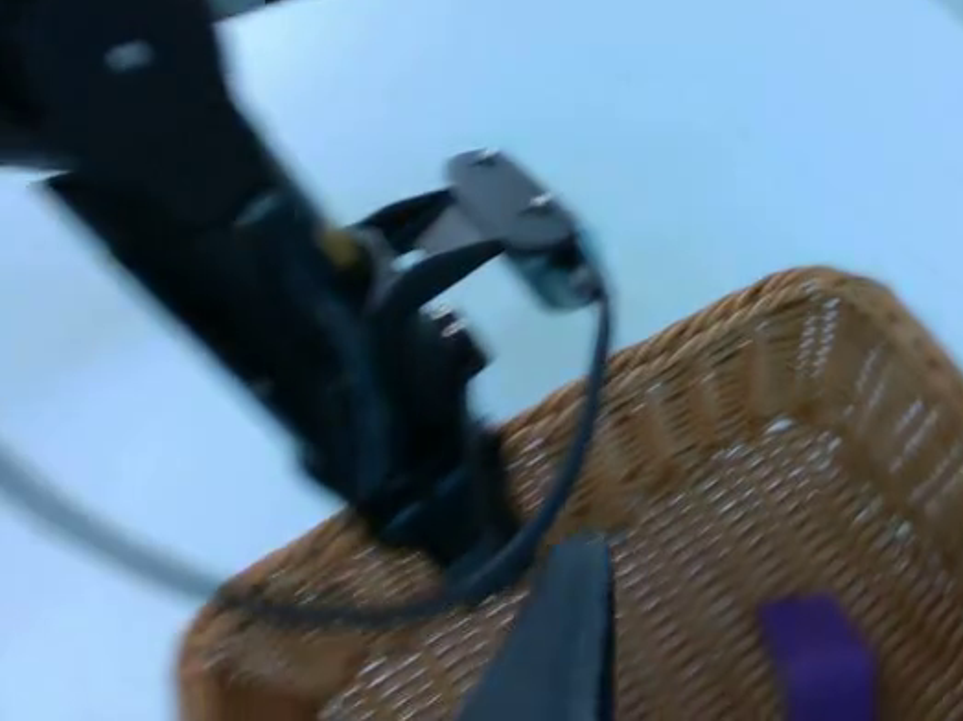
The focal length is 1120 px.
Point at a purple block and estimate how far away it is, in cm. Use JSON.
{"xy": [823, 664], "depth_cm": 46.8}
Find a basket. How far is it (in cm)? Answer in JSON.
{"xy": [796, 444], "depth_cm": 56.1}
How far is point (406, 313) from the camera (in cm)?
33.3
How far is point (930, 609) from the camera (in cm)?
51.3
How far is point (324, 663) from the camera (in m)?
0.478
